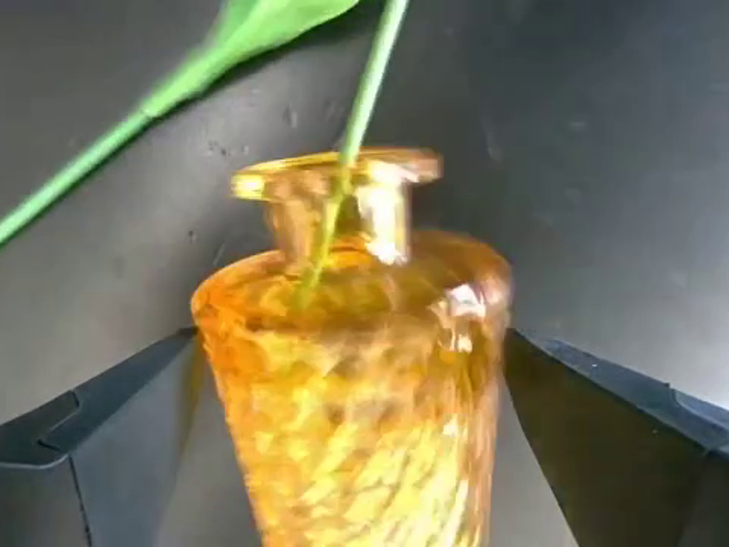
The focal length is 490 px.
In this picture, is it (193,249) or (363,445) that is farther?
(193,249)

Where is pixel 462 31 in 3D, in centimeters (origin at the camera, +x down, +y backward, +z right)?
(-7.2, -14.9, 2.9)

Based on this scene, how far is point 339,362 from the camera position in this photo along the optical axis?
9.3cm

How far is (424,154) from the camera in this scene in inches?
6.08

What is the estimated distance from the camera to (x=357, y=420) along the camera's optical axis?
0.320 feet

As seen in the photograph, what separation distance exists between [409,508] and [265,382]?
4.3 centimetres

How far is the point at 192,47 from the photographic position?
0.461ft

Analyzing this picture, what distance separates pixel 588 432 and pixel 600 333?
0.319 ft

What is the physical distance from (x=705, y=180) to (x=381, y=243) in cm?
12.1

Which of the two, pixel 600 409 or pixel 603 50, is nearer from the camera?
pixel 600 409

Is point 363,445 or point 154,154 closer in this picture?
point 363,445

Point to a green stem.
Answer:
(345, 151)

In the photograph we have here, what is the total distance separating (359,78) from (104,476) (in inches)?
4.91

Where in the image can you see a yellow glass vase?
(353, 380)

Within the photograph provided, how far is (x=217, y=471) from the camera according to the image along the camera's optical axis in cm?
16.9

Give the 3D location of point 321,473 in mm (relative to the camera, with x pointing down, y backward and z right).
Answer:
(41, -102, -9)

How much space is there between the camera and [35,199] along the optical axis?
0.469ft

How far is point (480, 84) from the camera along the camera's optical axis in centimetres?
15.2

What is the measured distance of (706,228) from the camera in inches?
6.63
